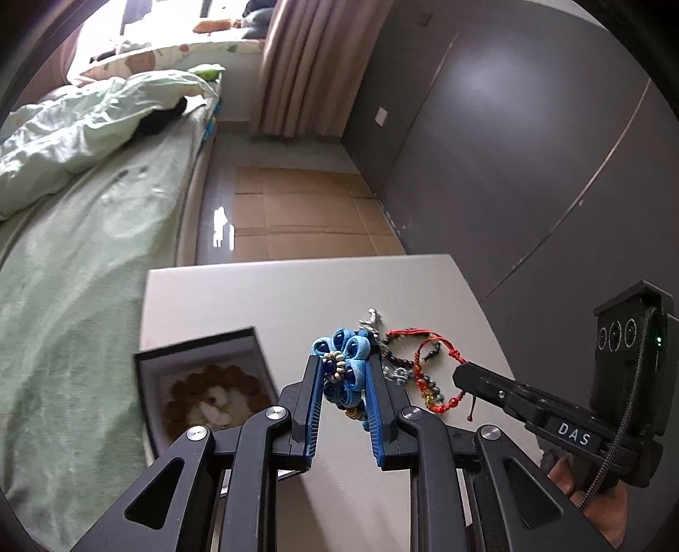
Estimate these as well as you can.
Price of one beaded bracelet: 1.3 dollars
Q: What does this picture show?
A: A black gripper holds a blue flower-shaped ornament above a white table with bracelets and an open box on it, next to a bed.
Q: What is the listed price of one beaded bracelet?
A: 1.3 dollars
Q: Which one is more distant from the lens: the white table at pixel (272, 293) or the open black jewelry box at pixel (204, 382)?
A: The white table
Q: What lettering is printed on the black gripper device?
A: DAS
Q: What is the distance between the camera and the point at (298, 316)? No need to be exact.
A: Approx. 27 centimeters
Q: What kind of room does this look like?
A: A bedroom
